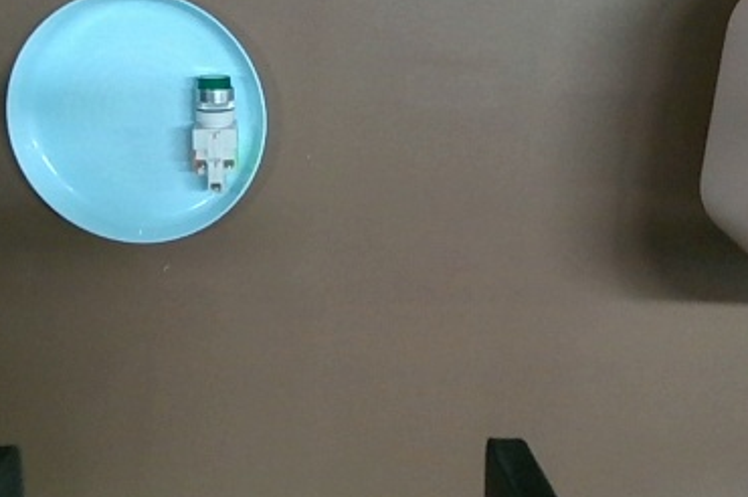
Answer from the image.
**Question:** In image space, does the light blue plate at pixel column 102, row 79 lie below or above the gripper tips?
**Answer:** In the shot, the light blue plate at pixel column 102, row 79 is above the gripper tips.

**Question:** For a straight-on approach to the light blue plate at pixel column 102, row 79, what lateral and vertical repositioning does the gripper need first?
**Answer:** Move 13.9 centimeters to the left and 8.7 centimeters up.

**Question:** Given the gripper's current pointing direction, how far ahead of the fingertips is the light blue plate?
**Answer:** 41.0 centimeters.

